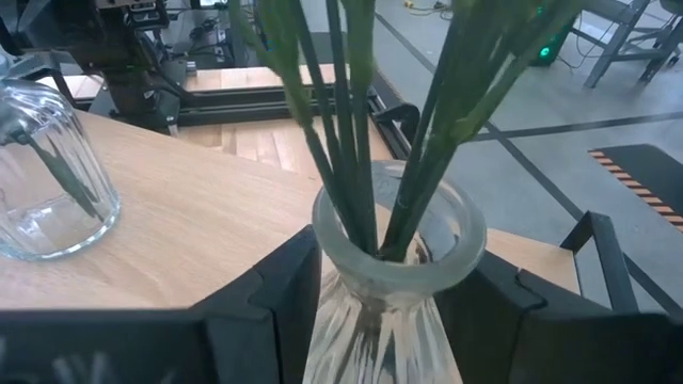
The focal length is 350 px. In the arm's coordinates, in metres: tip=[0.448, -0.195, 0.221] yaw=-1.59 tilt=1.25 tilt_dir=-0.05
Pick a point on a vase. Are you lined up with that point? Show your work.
Vase: at (60, 206)
Spot straight below the gripper: (374, 249)
Offset right in the image ≈ -0.157 m
Offset up in the image ≈ 0.063 m
Image right, in the arm's axes = (cos(yaw), sin(yaw)) = (cos(-1.59), sin(-1.59)) = (-0.019, -1.000)
Image up, in the arm's axes = (-sin(yaw), cos(yaw)) = (1.000, -0.019)
Move = offset right · image right + offset up · image up = -0.157 · (-0.019, -1.000) + 0.063 · (1.000, -0.019) = (0.066, 0.156) m
Goal = tip + move = (0.448, -0.195) + (0.066, 0.156) = (0.514, -0.039) m
Length of the move = √(0.066² + 0.156²) = 0.169 m
Lined up (within 0.02 m)? 0.169 ≥ 0.02, so no
